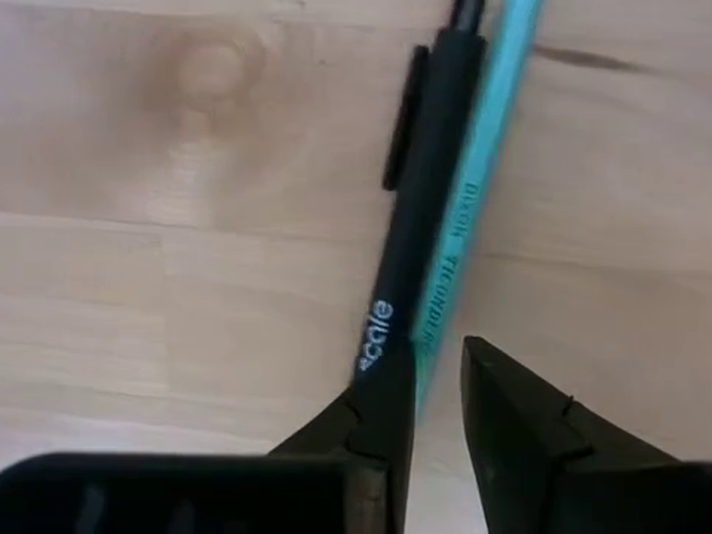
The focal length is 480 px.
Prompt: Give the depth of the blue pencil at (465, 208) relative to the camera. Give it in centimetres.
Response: It's about 10.3 centimetres away.

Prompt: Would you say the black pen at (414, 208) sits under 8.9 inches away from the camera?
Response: Yes

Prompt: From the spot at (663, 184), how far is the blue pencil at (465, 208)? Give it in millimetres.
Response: They're about 44 millimetres apart.

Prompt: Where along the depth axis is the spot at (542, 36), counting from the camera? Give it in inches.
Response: Its depth is about 3.8 inches.

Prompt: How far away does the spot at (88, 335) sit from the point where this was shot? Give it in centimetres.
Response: Somewhere near 13.3 centimetres.

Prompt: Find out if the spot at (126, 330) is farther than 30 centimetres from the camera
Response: No

